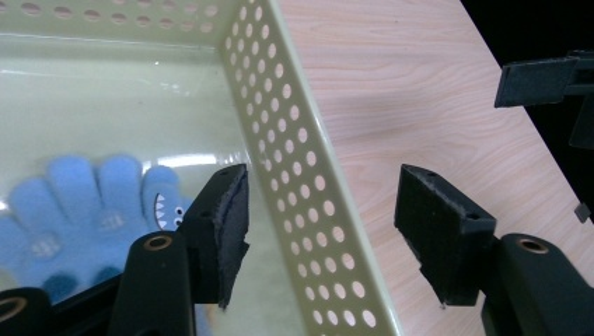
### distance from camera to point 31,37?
19.1 cm

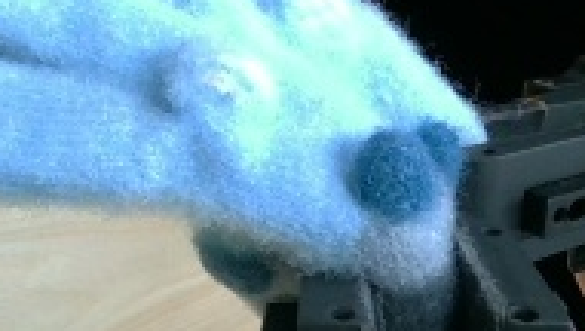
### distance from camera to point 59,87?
8.3 cm

